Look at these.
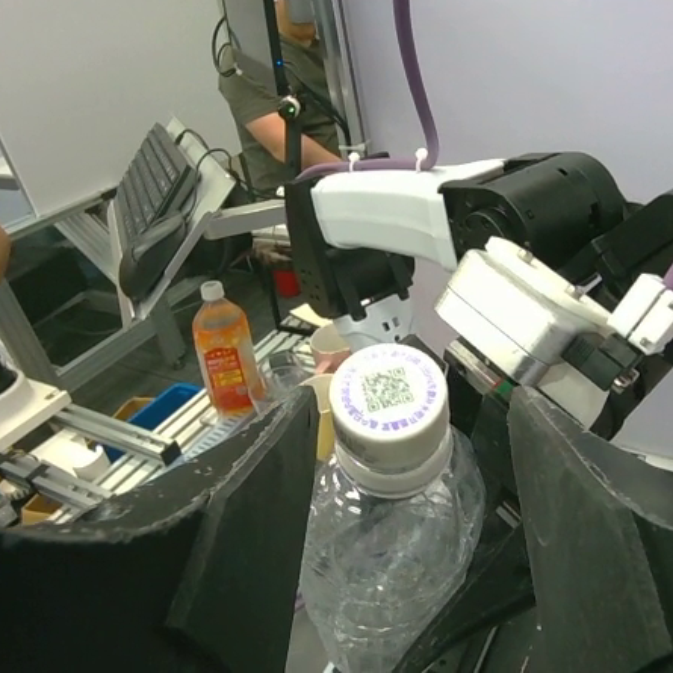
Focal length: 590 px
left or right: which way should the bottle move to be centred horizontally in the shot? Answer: Right
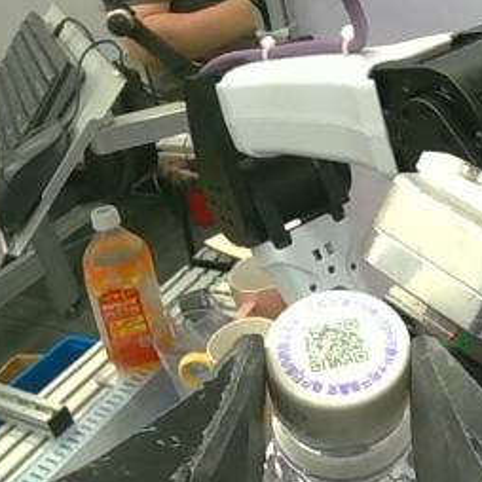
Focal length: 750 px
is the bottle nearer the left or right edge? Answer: Left
